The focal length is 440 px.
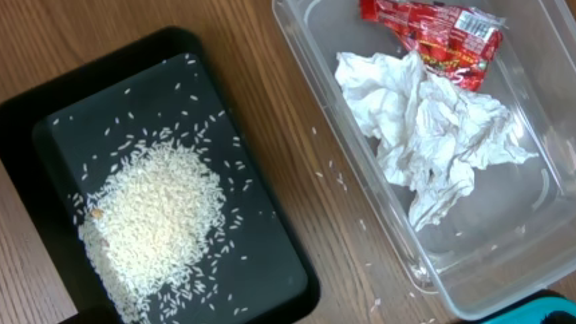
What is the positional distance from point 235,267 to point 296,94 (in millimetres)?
170

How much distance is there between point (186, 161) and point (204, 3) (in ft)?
0.486

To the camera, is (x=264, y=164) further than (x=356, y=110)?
Yes

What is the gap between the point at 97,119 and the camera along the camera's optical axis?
0.413 metres

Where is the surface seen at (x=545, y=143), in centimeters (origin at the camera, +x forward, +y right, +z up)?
(40.0, 25.1, 1.8)

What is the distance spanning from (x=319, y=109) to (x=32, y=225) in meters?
0.259

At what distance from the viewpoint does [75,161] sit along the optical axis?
1.347 feet

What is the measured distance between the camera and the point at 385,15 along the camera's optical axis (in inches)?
15.02

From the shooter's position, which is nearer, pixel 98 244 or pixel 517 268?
pixel 517 268

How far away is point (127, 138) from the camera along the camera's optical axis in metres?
0.411

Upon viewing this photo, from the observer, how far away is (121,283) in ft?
1.322

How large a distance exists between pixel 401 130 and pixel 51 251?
30.9 cm

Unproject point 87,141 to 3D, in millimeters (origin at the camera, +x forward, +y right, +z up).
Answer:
(412, -179, 18)

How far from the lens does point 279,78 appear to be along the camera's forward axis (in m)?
0.414

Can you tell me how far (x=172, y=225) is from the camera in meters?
0.405

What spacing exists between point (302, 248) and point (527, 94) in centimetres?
26.2

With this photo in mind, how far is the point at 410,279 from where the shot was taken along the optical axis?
1.318 feet

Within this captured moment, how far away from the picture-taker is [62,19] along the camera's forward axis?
1.376ft

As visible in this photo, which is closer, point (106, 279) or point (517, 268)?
point (517, 268)

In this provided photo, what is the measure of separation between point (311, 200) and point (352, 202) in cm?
3.9

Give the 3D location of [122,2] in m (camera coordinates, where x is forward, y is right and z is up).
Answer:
(0.420, -0.150, 0.147)
